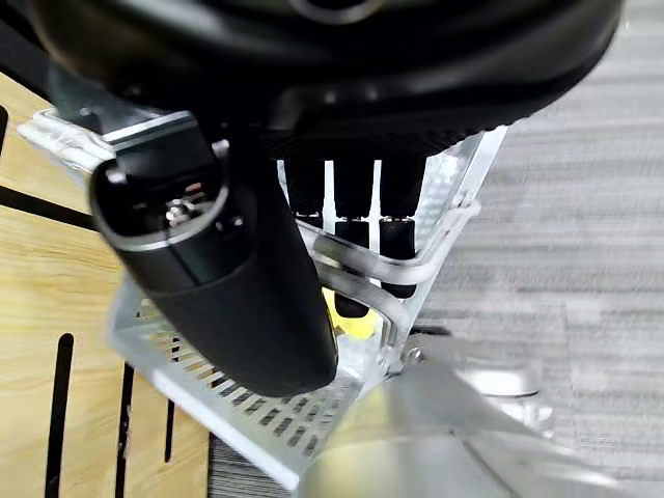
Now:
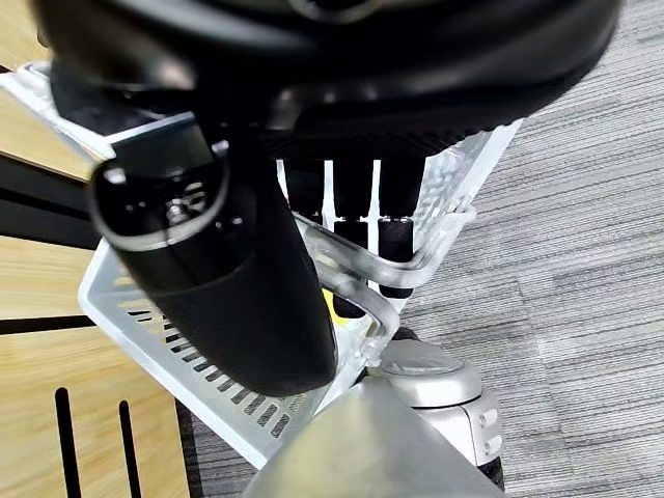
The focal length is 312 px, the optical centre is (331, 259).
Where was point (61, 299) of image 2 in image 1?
hidden
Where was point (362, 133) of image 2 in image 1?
on the gripper
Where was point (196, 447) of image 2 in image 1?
hidden
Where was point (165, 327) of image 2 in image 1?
hidden
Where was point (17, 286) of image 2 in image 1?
hidden
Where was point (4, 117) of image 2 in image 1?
hidden
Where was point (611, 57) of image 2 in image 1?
out of view
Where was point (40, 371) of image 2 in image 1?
hidden
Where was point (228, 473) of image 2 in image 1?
hidden
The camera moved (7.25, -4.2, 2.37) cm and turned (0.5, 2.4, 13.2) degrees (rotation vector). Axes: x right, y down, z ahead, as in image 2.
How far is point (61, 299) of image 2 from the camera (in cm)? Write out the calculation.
Match in image 1: hidden, so can't triangulate
Estimated depth ~ 41.6 cm
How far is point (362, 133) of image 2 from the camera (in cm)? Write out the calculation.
Match in image 1: it moves with the camera, so can't triangulate
Estimated depth ~ 5.8 cm
